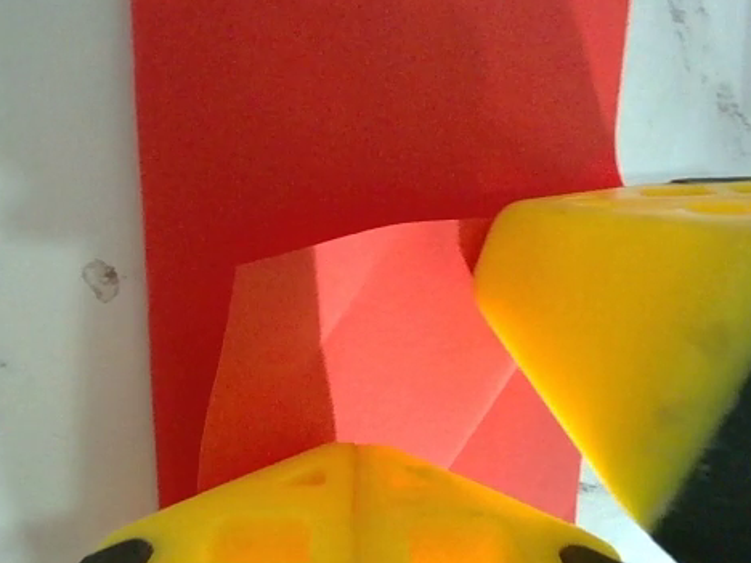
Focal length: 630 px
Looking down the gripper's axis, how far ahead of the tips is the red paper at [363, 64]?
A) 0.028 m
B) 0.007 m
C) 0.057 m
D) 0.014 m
A

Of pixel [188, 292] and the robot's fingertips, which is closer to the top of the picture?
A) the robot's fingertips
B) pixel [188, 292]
B

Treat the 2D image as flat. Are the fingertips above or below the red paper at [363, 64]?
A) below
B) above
A

